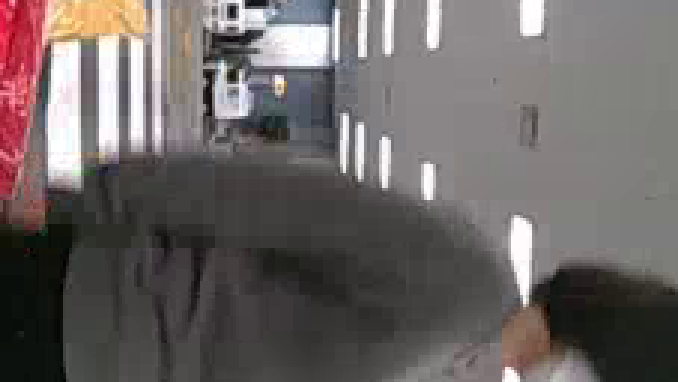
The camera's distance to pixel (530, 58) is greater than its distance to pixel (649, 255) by 1.2 m.
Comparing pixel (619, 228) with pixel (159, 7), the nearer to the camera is pixel (619, 228).
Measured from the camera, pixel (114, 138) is 4.3 m away.
